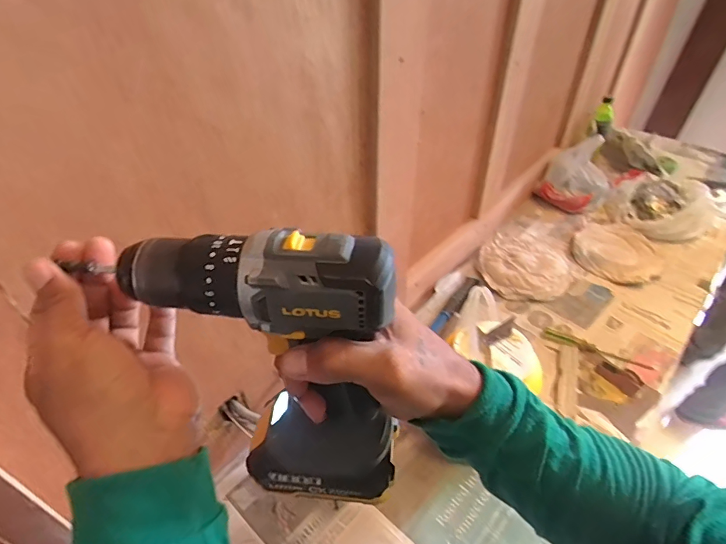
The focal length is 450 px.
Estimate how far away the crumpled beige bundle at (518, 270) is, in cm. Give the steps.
Edge pixels: (475, 266), (571, 266)
Real size across the line of sight ≈ 23.0 cm
Apparent size = 571 - 475 = 96 px
Depth = focal length · real size / apparent size = 450 · 23.0 / 96 = 107.8 cm
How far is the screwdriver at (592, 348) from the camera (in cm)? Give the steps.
Edge pixels: (543, 331), (653, 370)
Real size across the line of sight ≈ 23.4 cm
Apparent size = √((653 - 543)² + (370 - 331)²) = 117 px
Depth = focal length · real size / apparent size = 450 · 23.4 / 117 = 90.0 cm
